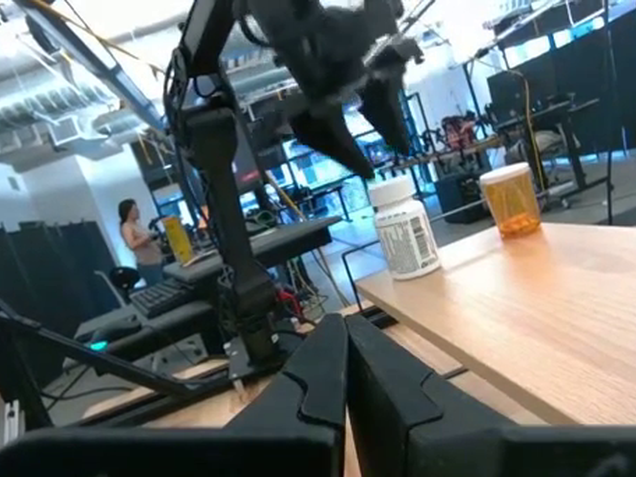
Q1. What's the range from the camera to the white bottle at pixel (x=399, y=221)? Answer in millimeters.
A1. 419 mm.

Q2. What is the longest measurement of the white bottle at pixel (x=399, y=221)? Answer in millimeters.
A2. 94 mm.

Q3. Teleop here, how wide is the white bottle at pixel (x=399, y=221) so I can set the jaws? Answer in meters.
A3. 0.049 m.

